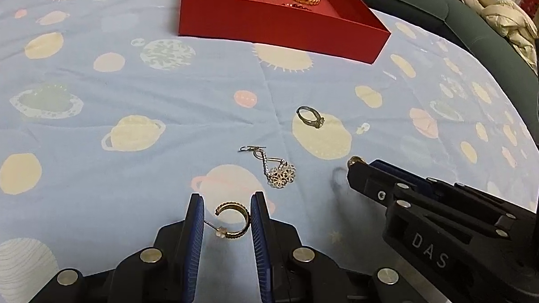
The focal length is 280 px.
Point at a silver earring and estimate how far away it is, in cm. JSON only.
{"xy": [278, 176], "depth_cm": 18.5}
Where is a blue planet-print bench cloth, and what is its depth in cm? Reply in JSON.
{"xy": [60, 127], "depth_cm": 17.6}
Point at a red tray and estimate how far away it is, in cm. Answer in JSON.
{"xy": [340, 27], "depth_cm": 26.4}
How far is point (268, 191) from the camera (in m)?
0.176
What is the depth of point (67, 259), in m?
0.124
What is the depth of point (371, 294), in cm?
6.1
